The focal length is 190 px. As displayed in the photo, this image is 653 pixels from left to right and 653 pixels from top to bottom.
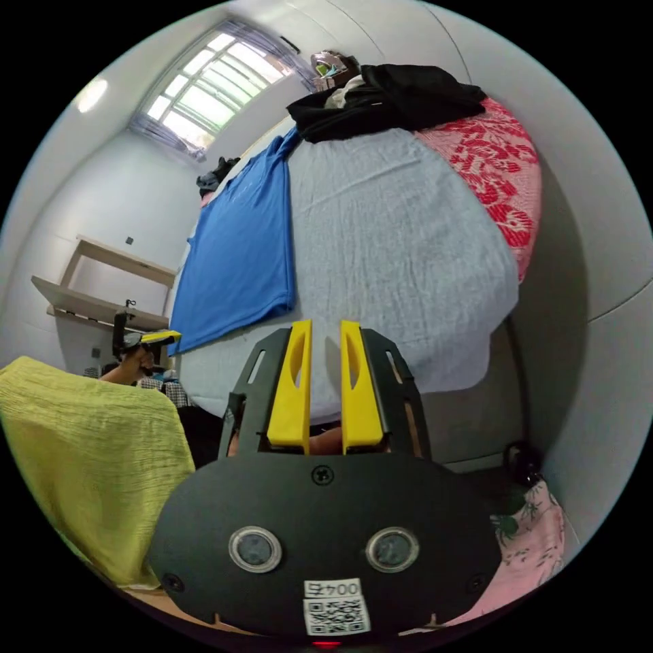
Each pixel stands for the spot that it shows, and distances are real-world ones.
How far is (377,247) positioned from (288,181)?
0.295 m

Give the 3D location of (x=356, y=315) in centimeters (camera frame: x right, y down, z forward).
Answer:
(2.9, -1.6, 17.6)

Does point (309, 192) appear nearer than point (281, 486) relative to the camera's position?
No

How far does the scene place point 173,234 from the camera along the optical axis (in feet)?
6.614

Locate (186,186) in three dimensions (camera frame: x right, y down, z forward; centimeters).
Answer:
(-240.8, -248.8, 210.6)

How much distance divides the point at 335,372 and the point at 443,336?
10.1 cm

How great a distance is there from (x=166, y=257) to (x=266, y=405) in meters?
3.089

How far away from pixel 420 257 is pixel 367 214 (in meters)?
0.088

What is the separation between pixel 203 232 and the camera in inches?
23.31

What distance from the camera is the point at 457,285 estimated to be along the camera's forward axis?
5.14 inches

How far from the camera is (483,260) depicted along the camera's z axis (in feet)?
0.393

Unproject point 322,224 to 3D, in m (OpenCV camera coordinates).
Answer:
(-0.006, -0.144, 0.229)

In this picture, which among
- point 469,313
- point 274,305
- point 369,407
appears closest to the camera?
point 369,407

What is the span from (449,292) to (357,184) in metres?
0.196

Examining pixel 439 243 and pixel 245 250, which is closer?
pixel 439 243

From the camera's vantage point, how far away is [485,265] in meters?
0.118

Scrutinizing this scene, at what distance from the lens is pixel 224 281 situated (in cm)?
35.3

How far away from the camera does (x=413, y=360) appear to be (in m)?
0.142

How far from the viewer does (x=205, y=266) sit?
456 mm

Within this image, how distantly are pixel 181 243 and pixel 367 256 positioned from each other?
3172 millimetres

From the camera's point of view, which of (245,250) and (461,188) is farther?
(245,250)

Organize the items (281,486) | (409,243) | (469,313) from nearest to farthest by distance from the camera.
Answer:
1. (281,486)
2. (469,313)
3. (409,243)

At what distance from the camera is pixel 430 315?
0.140 metres
